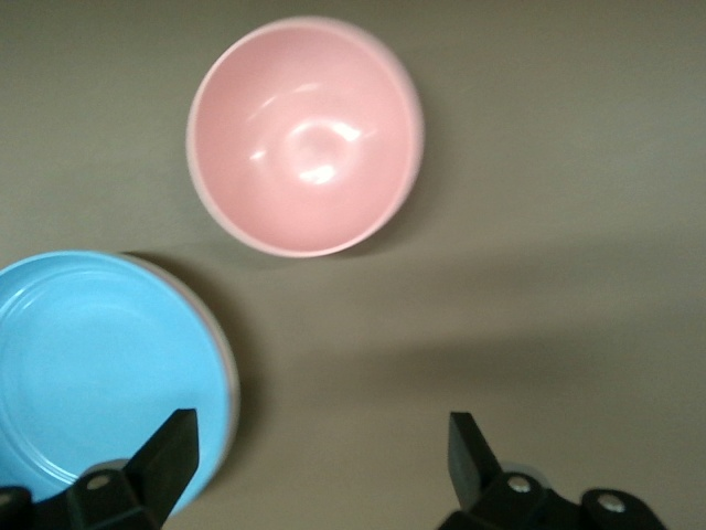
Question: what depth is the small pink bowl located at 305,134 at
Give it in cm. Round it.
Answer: Around 29 cm.

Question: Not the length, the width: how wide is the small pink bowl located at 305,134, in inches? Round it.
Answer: Around 5 in.

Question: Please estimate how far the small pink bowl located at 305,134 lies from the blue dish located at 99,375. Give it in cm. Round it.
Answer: Around 23 cm.

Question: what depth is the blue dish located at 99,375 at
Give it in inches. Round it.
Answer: Around 12 in.

